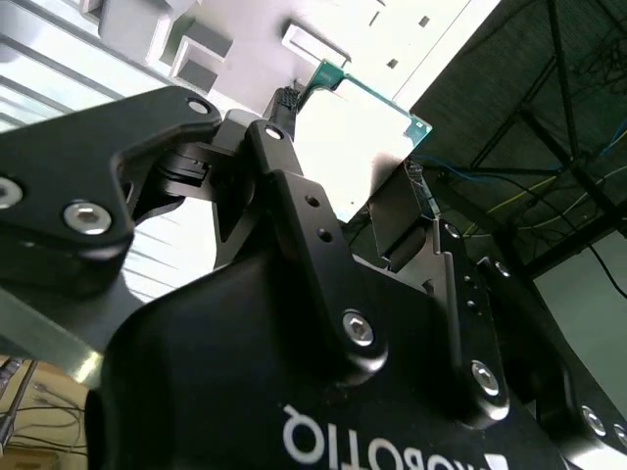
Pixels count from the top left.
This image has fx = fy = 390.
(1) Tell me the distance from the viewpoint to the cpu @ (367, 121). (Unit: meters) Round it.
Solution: Relative to the camera, the cpu @ (367, 121) sits at a depth of 0.15m.
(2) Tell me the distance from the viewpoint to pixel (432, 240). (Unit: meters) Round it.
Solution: Relative to the camera, pixel (432, 240) sits at a depth of 0.12m.
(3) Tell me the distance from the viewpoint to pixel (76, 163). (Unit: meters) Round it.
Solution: Relative to the camera, pixel (76, 163) sits at a depth of 0.07m.
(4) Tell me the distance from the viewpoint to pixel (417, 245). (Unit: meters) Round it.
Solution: Relative to the camera, pixel (417, 245) sits at a depth of 0.14m.
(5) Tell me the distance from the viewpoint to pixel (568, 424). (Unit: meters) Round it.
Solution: Relative to the camera, pixel (568, 424) sits at a depth of 0.09m.
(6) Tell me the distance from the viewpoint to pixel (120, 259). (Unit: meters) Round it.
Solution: Relative to the camera, pixel (120, 259) sits at a depth of 0.06m.
